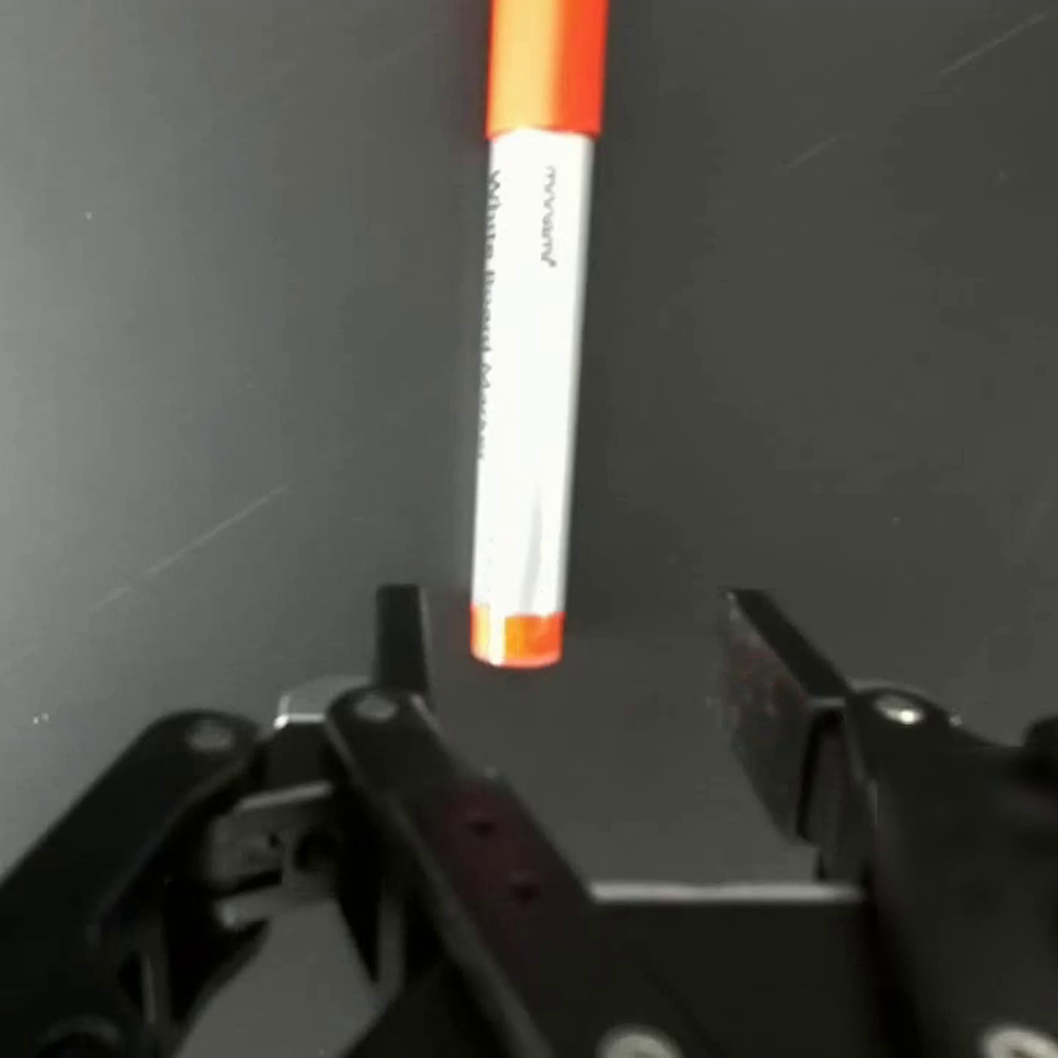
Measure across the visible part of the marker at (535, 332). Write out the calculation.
Physical size ~ 1.7 cm
Opposite edges: (482, 329), (580, 335)
Size in pixels = sqrt((580 - 482)**2 + (335 - 329)**2) = 98 px
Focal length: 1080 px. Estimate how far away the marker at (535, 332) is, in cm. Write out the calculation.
Distance from the camera = focal length * physical size / size in pixels = 1080 * 1.7 / 98 = 18.7 cm
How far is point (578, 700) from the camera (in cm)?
21.3
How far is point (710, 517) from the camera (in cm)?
20.8
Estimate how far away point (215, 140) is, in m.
0.19
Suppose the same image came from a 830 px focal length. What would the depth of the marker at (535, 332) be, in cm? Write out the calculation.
Distance from the camera = focal length * physical size / size in pixels = 830 * 1.7 / 98 = 14.4 cm
